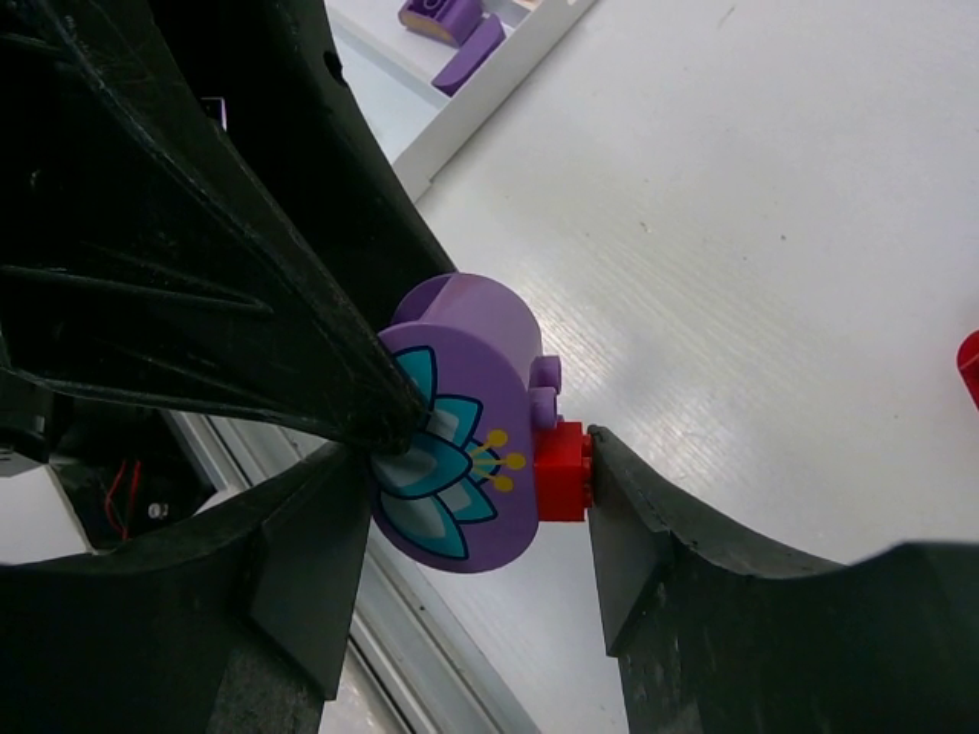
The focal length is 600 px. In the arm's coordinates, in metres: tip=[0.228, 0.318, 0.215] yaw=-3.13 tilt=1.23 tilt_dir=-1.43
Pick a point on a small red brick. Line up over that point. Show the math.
Small red brick: at (562, 471)
Spot straight below the gripper: (479, 439)
Gap right in the picture ≈ 0.026 m
Gap up in the picture ≈ -0.011 m
Picture right, in the arm's axes = (cos(yaw), sin(yaw)) = (cos(-3.13), sin(-3.13)) = (-1.000, -0.012)
Picture up, in the arm's axes = (-sin(yaw), cos(yaw)) = (0.012, -1.000)
Move = gap right × picture right + gap up × picture up = 0.026 × (-1.000, -0.012) + (-0.011) × (0.012, -1.000) = (-0.026, 0.011) m
Goal = tip + move = (0.228, 0.318) + (-0.026, 0.011) = (0.202, 0.329) m
Length of the move = √((-0.026)² + 0.011²) = 0.028 m
Lined up before moving (within 0.02 m)? 0.028 ≥ 0.02, so no
